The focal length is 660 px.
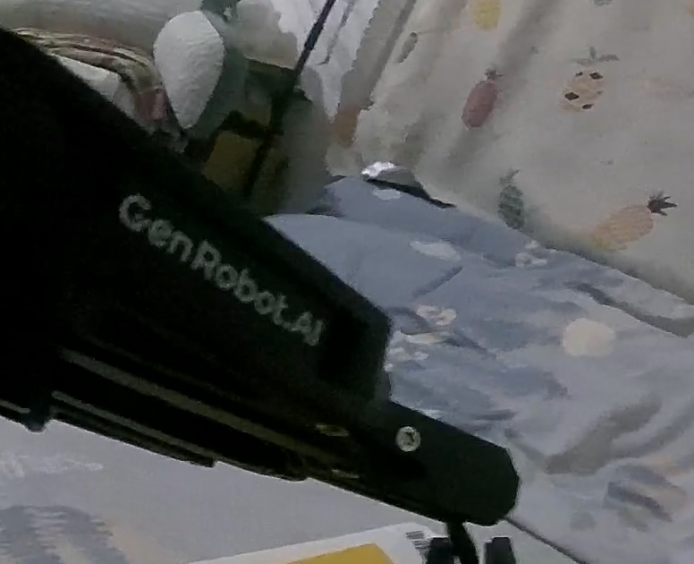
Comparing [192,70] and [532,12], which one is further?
[532,12]

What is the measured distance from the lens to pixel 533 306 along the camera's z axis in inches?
37.06

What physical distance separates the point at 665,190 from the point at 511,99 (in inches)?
16.10

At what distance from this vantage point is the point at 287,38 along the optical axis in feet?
5.622

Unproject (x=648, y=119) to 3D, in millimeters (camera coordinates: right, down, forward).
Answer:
(606, -357, 1265)

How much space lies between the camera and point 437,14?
1.565m

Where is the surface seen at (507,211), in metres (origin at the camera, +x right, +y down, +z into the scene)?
(0.339, -0.155, 1.408)

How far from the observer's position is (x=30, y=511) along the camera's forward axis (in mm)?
322

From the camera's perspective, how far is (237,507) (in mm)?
418

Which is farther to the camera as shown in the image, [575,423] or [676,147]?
[676,147]

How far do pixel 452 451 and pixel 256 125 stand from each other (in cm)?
156.4

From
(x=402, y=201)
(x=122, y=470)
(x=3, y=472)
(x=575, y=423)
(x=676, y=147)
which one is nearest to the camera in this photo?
(x=3, y=472)

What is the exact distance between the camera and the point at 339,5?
1.658 meters

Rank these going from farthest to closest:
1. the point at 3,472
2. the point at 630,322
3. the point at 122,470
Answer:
the point at 630,322, the point at 122,470, the point at 3,472

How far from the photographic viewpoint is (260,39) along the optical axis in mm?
1699

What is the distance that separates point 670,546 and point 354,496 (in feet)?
1.139

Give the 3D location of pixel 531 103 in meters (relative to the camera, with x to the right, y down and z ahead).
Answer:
(0.392, -0.405, 1.411)

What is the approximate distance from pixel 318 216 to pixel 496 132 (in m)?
0.438

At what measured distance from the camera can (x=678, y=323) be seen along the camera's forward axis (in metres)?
1.017

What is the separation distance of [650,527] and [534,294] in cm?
43.3

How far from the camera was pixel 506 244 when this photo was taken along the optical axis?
1306 mm

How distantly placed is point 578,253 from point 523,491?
810 mm
